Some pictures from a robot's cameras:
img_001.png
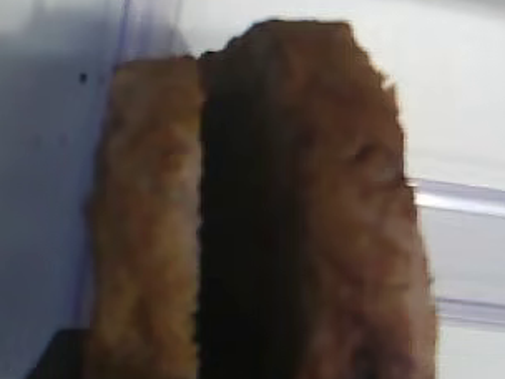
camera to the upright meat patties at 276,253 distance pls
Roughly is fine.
4 inches
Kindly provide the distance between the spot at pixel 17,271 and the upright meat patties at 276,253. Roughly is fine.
4 inches
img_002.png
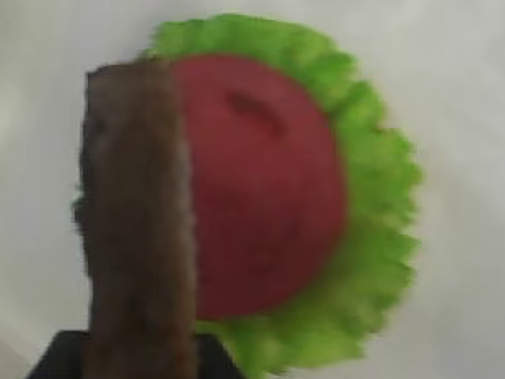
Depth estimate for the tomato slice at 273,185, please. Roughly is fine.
10 inches
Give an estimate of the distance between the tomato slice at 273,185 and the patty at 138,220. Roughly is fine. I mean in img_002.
6 inches
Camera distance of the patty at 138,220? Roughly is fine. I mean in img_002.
4 inches
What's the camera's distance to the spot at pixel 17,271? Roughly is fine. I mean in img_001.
7 inches
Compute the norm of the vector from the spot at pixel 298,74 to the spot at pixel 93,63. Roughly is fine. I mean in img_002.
3 inches
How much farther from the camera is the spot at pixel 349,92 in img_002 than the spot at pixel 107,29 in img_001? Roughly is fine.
3 inches
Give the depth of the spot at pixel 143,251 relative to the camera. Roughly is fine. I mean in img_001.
4 inches
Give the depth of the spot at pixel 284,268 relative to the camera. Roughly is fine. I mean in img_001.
4 inches
